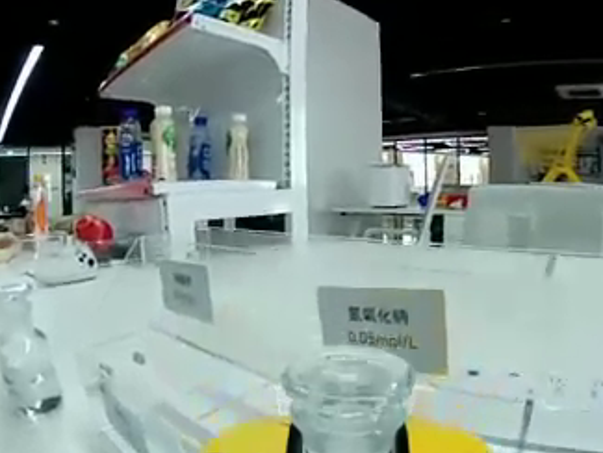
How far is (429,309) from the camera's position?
0.390 feet

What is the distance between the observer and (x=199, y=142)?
1145mm

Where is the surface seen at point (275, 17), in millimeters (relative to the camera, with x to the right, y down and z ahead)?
(-86, -572, 969)

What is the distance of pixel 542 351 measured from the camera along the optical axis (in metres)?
0.097

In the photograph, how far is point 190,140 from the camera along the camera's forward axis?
1.146 meters

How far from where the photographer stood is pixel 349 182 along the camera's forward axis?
317.7cm

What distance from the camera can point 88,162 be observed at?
272.89 inches

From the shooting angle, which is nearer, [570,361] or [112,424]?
[570,361]

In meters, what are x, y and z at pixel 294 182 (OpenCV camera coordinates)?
(-0.019, -0.111, 0.993)

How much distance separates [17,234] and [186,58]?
28.34 inches

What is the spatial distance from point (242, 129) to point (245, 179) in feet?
0.427

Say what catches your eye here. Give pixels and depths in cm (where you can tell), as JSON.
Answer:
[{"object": "label", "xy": [383, 327], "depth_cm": 12.7}, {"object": "clear reagent bottle", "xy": [347, 426]}]

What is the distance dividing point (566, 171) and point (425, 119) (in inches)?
148.73

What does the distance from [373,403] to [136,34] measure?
4.630 metres

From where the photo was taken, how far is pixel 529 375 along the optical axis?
0.095 m

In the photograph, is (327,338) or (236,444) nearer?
(236,444)

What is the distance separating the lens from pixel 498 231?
2.807 feet

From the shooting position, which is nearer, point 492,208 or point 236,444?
point 236,444
